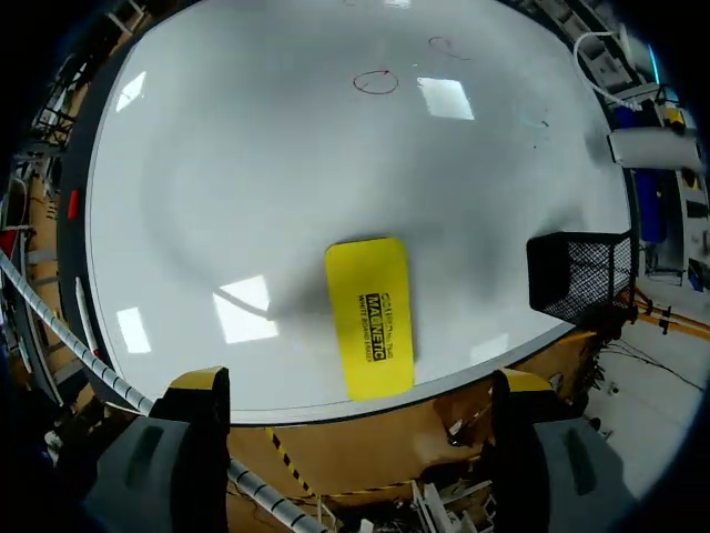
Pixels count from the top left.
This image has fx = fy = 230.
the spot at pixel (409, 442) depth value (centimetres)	111.3
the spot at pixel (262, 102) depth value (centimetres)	14.0
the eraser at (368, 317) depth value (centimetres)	14.1
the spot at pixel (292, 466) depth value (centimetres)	104.8
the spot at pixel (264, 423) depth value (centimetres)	17.1
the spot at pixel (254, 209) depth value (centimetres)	15.1
